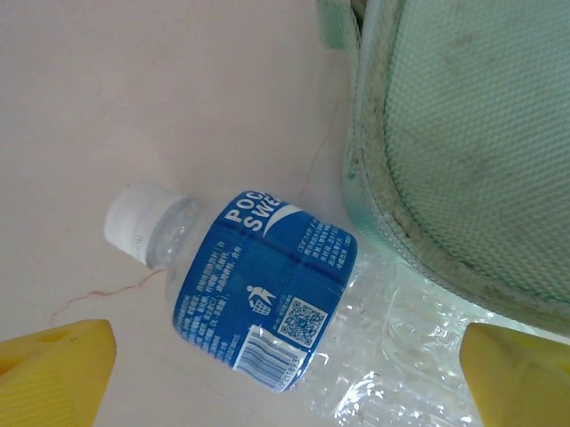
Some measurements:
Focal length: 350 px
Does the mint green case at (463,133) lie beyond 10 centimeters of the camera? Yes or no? no
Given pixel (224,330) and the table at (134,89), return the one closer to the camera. pixel (224,330)
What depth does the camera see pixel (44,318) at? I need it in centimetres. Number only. 17.6
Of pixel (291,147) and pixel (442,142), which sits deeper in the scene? pixel (291,147)
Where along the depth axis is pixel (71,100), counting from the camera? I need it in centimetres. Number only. 18.2
